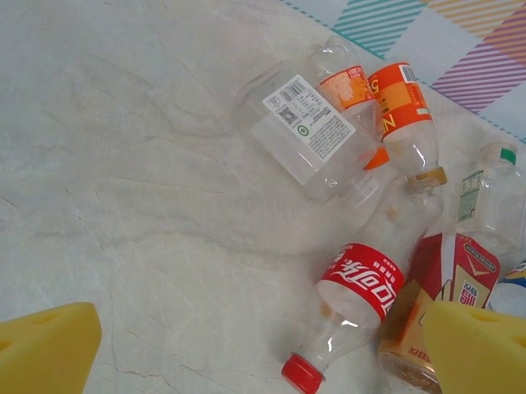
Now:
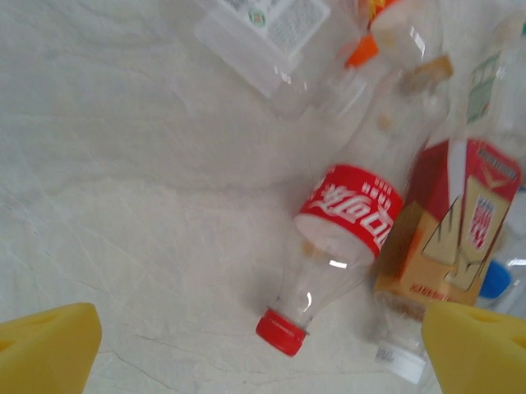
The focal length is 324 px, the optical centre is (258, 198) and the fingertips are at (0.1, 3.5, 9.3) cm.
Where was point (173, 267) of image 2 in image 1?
[217, 311]
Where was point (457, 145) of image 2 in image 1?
[448, 238]
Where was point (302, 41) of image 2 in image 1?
[334, 149]
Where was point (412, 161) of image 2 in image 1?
[412, 247]
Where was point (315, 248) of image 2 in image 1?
[331, 310]
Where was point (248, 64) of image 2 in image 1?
[293, 161]
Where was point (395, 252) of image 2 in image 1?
[396, 321]
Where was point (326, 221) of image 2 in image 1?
[343, 287]
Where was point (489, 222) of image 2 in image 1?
[473, 304]
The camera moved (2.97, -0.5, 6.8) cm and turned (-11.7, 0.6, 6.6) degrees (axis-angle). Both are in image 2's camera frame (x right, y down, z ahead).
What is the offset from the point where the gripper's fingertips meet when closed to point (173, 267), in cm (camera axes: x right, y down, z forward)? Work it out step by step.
In image 1: (217, 311)
Lens distortion: small
Corrected for the turn = (217, 311) rotated by (11.7, -0.6, -6.6) degrees = (225, 245)
Disparity in x = 225 - 173 = 52 px
Pixels from centre = 225 - 258 = -33 px
Depth = (focal length × move right - pixels from centre × move ahead) / disparity = (324 × 2.97 - (-33) × 6.8) / 52 = (962.28 - (-224.4)) / 52 = 1186.68 / 52 = 22.8 cm
Right of the camera = (x - centre x) × depth / focal length = (173 - 258) × 22.8 / 324 = -6.0 cm
Down from the camera = (y - centre y) × depth / focal length = (267 - 198) × 22.8 / 324 = 4.9 cm
From the fingertips = (right, down, depth) - fingertips = (-6.0, 4.9, 22.8) - (0.1, 3.5, 9.3) = (-6.1, 1.4, 13.5) cm
Would the fingertips close on that exact spot? no
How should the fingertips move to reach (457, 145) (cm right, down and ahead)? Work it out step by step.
In image 1: (448, 238)
Lens distortion: small, but the point shifts too little to triangulate reliably
Depth by eye ≈ 24.4 cm
Right of the camera ≈ 15.2 cm
Down from the camera ≈ -4.0 cm
From the fingertips = (right, down, depth) - fingertips = (15.2, -4.0, 24.4) - (0.1, 3.5, 9.3) = (15.1, -7.5, 15.1) cm
Would the fingertips close on that exact spot? no
